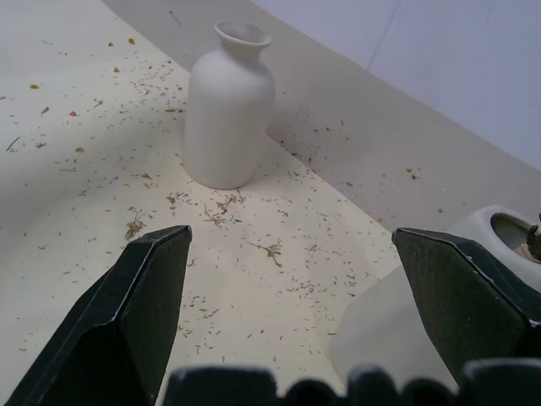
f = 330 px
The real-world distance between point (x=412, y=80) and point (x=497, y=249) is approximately 59.7 centimetres.
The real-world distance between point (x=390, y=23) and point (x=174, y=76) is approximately 43.7 centimetres.
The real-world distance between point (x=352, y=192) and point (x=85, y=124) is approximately 29.4 centimetres.
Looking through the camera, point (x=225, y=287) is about 25.2 centimetres away.
